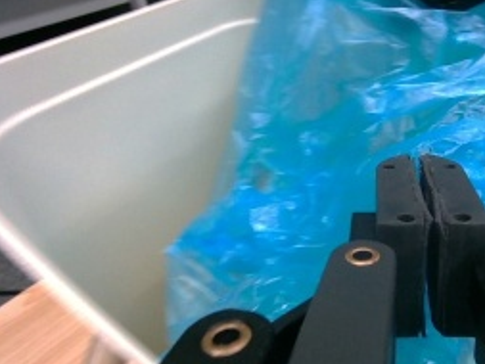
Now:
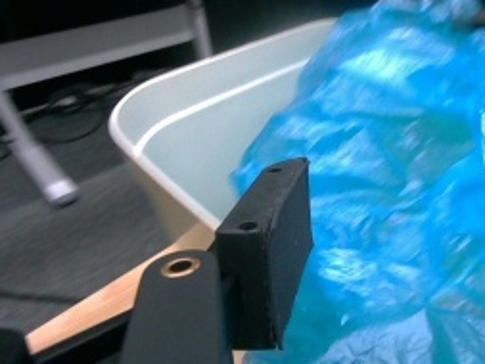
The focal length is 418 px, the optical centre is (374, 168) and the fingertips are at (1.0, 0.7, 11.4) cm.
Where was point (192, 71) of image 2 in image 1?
[56, 48]
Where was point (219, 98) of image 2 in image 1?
[106, 78]
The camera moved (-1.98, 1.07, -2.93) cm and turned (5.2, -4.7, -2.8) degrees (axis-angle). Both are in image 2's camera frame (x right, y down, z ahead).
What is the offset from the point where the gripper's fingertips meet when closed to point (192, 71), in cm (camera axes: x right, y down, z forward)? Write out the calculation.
Match in image 1: (56, 48)
Lens distortion: small
With the camera's turn undone = (56, 48) rotated by (-5.2, 4.7, 2.8) degrees = (118, 80)
Parallax in x = 118 − 192 = -74 px
Pixels from centre = 118 − 374 = -256 px
Depth = (focal length × move right − pixels from centre × move ahead) ÷ parallax = (418 × (-1.98) − (-256) × (-2.93)) ÷ (-74) = (-827.64 − 750.08) ÷ (-74) = -1577.72 ÷ (-74) = 21.3 cm
Right of the camera = (x − centre x) × depth ÷ focal length = (192 − 374) × 21.3 ÷ 418 = -9.3 cm
Down from the camera = (y − centre y) × depth ÷ focal length = (71 − 168) × 21.3 ÷ 418 = -4.9 cm
From the fingertips = (right, down, depth) − fingertips = (-9.3, -4.9, 21.3) − (1.0, 0.7, 11.4) = (-10.3, -5.6, 9.9) cm
Would closing now pinch that exact spot? no
